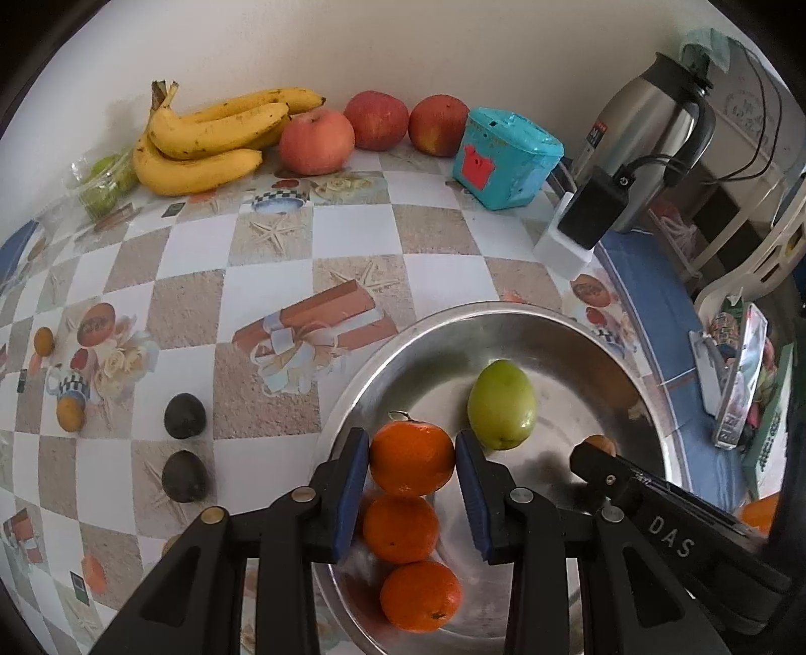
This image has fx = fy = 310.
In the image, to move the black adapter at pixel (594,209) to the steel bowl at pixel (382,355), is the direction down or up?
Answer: down
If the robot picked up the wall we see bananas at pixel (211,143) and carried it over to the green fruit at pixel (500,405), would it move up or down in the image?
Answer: down
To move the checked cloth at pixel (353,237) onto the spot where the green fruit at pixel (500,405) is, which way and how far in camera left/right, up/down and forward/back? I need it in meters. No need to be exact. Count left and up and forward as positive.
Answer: (-0.09, -0.12, -0.07)
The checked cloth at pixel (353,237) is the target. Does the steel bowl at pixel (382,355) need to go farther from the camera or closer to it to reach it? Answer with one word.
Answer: farther
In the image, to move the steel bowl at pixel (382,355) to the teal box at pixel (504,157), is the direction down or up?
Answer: up
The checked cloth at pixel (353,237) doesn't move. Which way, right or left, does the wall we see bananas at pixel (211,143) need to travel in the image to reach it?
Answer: right
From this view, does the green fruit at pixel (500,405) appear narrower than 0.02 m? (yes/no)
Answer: No
